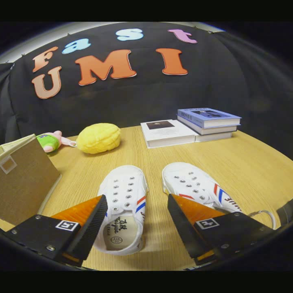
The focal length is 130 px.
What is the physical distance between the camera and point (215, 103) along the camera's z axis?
0.77 metres

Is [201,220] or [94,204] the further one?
[94,204]

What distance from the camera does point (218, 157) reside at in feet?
1.01

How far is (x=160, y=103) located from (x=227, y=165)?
0.61 meters

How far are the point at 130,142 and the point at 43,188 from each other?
1.074 feet

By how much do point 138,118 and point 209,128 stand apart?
0.50 meters

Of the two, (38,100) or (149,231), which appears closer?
(149,231)

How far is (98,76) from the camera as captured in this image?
647mm

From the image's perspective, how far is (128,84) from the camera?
68.9 centimetres

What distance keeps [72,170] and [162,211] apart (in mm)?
285

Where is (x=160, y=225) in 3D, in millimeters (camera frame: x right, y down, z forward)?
(23, 135, 164)

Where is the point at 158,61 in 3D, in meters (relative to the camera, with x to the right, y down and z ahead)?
(0.082, -0.567, 0.628)

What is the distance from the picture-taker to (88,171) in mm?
322

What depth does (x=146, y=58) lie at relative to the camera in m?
0.61

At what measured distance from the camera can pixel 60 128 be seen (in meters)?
0.79

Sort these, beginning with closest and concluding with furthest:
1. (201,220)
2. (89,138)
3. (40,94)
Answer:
(201,220) → (89,138) → (40,94)

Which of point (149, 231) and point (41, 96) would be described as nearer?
point (149, 231)

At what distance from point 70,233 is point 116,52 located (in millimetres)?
879

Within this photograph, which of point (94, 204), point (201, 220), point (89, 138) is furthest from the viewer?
point (89, 138)

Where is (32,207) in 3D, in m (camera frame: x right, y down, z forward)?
(-0.222, 0.134, 0.160)

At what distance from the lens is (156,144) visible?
41.8cm

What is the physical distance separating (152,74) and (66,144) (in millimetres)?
633

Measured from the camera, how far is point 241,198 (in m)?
0.17
